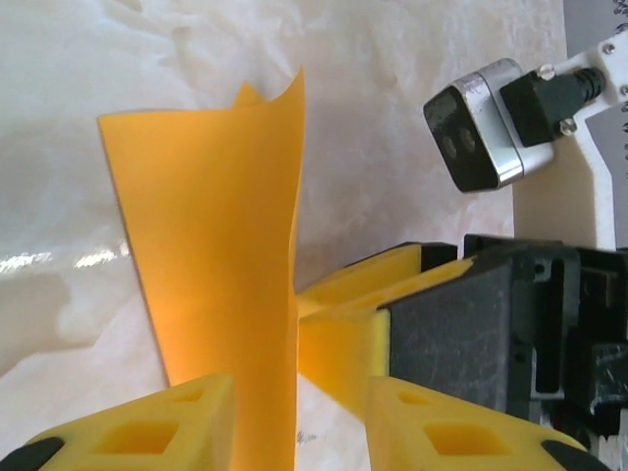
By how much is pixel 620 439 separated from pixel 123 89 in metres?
0.18

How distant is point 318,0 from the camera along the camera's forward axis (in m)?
0.21

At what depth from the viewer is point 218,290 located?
0.514ft

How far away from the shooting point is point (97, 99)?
13.2 centimetres

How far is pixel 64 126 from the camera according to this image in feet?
0.41

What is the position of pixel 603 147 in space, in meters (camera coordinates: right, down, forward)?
(0.369, -0.112, 0.558)

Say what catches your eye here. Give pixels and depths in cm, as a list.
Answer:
- paper (212,236): 15.7 cm

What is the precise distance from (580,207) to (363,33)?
14.8cm

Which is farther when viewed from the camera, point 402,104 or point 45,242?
point 402,104

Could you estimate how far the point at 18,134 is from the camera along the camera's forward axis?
0.380 feet

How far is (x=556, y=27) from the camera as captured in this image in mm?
486

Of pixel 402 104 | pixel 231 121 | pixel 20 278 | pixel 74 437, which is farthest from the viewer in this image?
pixel 402 104

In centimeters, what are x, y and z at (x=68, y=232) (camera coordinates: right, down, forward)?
(-7.3, -0.1, 12.4)

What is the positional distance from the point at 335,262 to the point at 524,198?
0.09 meters

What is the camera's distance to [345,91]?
0.22 meters

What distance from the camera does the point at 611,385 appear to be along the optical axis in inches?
4.64

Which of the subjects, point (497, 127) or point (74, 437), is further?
point (497, 127)

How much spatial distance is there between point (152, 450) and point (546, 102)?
0.448ft
